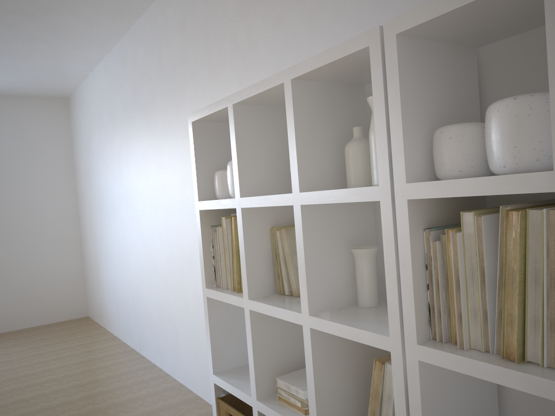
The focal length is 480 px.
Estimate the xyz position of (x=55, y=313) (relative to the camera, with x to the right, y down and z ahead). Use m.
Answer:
(-2.76, 1.22, 5.97)

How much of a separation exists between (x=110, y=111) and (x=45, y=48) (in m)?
0.74

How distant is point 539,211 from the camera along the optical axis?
99cm

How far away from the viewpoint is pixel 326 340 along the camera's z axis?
1628 mm

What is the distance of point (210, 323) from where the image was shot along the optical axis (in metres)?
2.26

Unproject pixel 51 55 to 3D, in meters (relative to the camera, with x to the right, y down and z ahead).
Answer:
(-2.06, -1.46, 4.38)

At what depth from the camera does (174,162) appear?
11.0 ft

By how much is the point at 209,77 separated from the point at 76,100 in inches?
139

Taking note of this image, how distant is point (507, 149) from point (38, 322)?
610 centimetres

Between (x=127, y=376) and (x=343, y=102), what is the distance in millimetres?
3092

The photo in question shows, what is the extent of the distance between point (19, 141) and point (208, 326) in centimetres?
470

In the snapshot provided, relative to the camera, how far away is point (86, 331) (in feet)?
17.8

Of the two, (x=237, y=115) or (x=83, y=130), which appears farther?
(x=83, y=130)

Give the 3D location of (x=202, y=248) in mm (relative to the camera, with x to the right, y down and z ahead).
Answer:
(-350, 153, 2243)

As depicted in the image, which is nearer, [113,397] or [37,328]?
[113,397]

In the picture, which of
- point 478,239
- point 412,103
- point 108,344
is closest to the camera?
point 478,239

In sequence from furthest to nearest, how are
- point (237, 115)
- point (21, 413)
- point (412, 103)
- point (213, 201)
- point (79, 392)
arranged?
point (79, 392) → point (21, 413) → point (213, 201) → point (237, 115) → point (412, 103)

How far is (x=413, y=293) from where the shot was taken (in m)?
1.21

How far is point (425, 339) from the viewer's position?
48.5 inches

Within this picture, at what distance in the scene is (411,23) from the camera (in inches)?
45.0

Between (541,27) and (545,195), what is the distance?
17.0 inches

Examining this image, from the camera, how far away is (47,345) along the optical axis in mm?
4941

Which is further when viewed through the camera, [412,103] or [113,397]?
[113,397]
